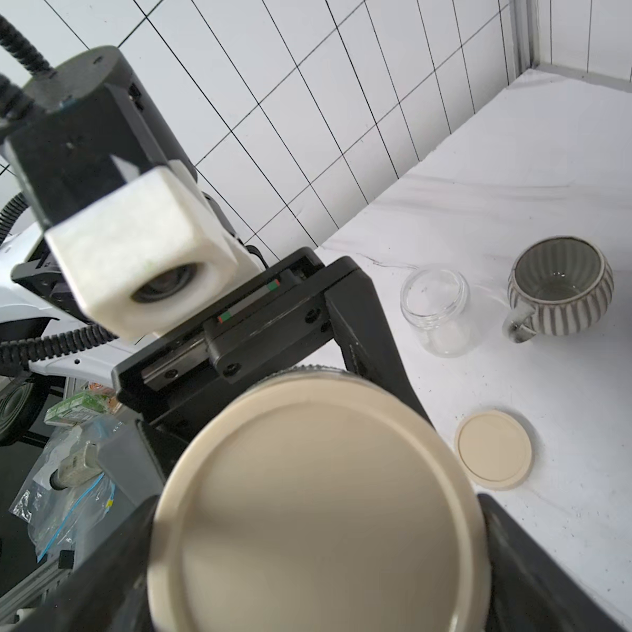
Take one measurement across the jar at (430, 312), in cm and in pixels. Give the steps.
True span ≈ 7.6 cm
Endpoints: (405, 317), (469, 306)
Span in the image = √((469 − 405)² + (317 − 306)²) = 65 px
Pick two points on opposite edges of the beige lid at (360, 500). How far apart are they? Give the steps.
True span ≈ 7.4 cm
Endpoints: (160, 500), (476, 500)
Span in the image = 476 − 160 = 316 px
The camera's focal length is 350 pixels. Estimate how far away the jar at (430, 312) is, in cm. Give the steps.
Depth = focal length × true span / span in the image = 350 × 7.6 / 65 = 40.9 cm
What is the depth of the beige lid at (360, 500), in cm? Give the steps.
Depth = focal length × true span / span in the image = 350 × 7.4 / 316 = 8.2 cm
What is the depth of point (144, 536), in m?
0.082
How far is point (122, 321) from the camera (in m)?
0.084
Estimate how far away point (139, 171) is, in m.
0.077
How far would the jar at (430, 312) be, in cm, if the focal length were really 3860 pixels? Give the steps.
Depth = focal length × true span / span in the image = 3860 × 7.6 / 65 = 451.3 cm
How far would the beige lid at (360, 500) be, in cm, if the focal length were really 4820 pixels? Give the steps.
Depth = focal length × true span / span in the image = 4820 × 7.4 / 316 = 112.9 cm
